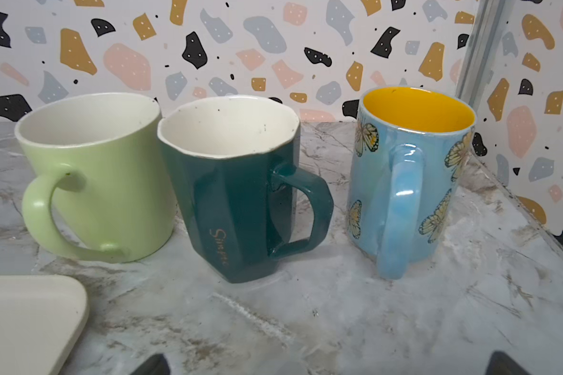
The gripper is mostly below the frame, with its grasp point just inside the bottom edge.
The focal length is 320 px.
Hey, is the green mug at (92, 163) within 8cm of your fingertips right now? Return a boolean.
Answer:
False
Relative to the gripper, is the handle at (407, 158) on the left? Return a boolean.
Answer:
False
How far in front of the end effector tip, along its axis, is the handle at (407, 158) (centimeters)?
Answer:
Approximately 12.4cm.
